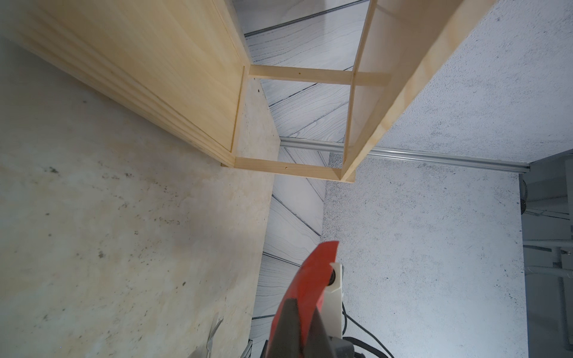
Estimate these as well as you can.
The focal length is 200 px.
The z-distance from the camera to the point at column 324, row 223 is 77 cm.
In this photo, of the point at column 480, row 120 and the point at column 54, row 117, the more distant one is the point at column 480, row 120.
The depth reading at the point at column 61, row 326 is 14 cm.
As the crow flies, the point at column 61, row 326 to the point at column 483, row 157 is 107 cm.
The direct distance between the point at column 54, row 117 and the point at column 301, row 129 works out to 66 cm.
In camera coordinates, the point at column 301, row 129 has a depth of 74 cm.
